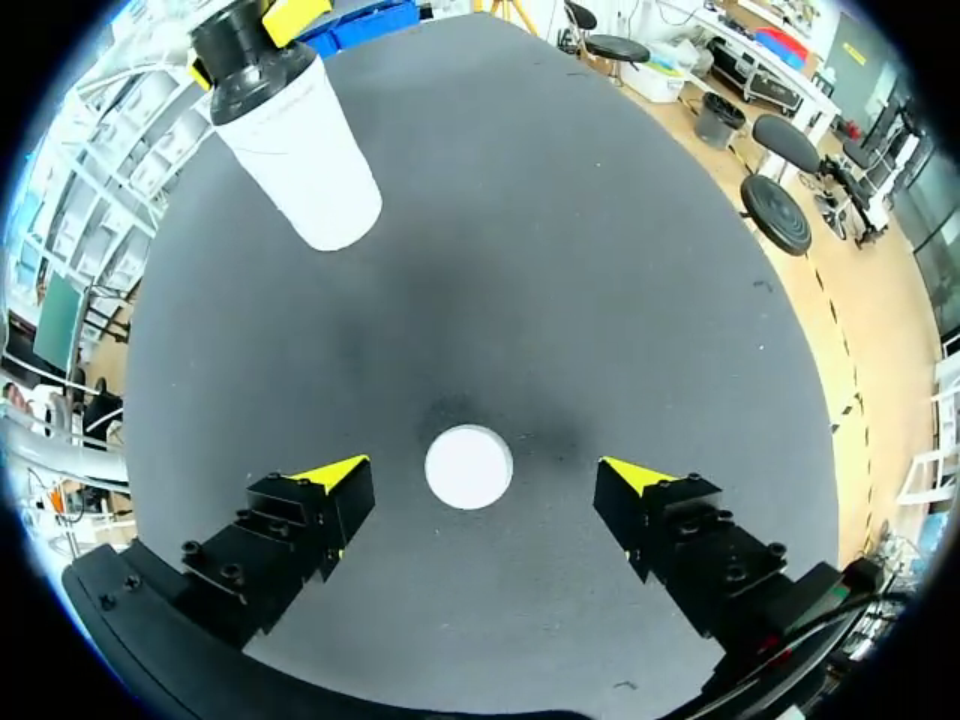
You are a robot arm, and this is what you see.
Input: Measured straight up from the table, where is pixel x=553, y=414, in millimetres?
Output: Its height is 0 mm.
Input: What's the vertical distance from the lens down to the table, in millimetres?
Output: The camera is at 150 mm.
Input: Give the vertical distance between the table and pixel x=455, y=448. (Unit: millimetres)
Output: It's 48 mm up.
